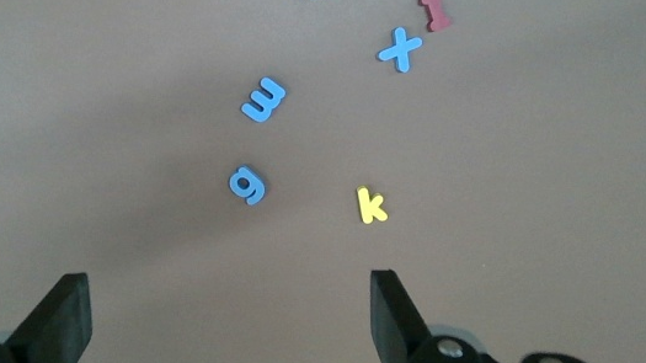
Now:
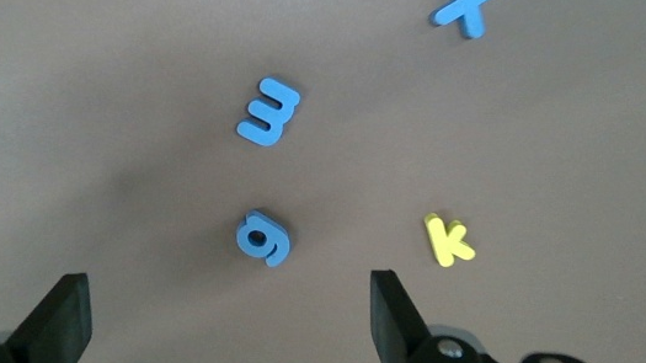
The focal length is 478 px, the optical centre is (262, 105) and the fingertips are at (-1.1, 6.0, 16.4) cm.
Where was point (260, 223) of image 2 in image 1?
[246, 173]
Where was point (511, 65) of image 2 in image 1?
[425, 94]
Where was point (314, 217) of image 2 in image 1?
[283, 175]
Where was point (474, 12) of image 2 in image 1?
[404, 56]
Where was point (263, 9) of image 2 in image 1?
[270, 33]
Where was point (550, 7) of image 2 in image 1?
[454, 60]
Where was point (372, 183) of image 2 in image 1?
[325, 158]
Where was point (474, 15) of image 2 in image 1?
[404, 57]
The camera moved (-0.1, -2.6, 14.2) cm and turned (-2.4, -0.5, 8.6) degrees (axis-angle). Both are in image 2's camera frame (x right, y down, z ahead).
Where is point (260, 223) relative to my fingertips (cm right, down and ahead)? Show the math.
In image 1: (246, 173)
Lens distortion: small
Without the rotation = (246, 173) rotated by (2.4, 0.5, -8.6) degrees = (259, 154)
Disparity in y = 154 - 223 = -69 px
Pixels from centre = 154 - 105 = 49 px
Depth = (focal length · move down - pixels from centre · move ahead) / disparity = (478 · (-2.6) - 49 · 14.2) / (-69) = (-1242.8 - 695.8) / (-69) = -1938.6 / (-69) = 28.1 cm
Right of the camera = (x - centre x) · depth / focal length = (260 - 262) · 28.1 / 478 = -0.1 cm
Down from the camera = (y - centre y) · depth / focal length = (223 - 105) · 28.1 / 478 = 6.9 cm
From the fingertips = (right, down, depth) - fingertips = (-0.1, 6.9, 28.1) - (-1.1, 6.0, 16.4) = (1.0, 0.9, 11.7) cm
Between the fingers? no
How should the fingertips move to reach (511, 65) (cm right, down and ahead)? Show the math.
In image 1: (425, 94)
Lens distortion: small
Without the rotation = (425, 94) rotated by (2.4, 0.5, -8.6) degrees = (425, 49)
Disparity in x = 425 - 511 = -86 px
Pixels from centre = 425 - 262 = 163 px
Depth = (focal length · move right - pixels from centre · move ahead) / disparity = (478 · (-0.1) - 163 · 14.2) / (-86) = (-47.8 - 2314.6) / (-86) = -2362.4 / (-86) = 27.5 cm
Right of the camera = (x - centre x) · depth / focal length = (511 - 262) · 27.5 / 478 = 14.3 cm
Down from the camera = (y - centre y) · depth / focal length = (65 - 105) · 27.5 / 478 = -2.3 cm
From the fingertips = (right, down, depth) - fingertips = (14.3, -2.3, 27.5) - (-1.1, 6.0, 16.4) = (15.4, -8.3, 11.1) cm
Between the fingers? no
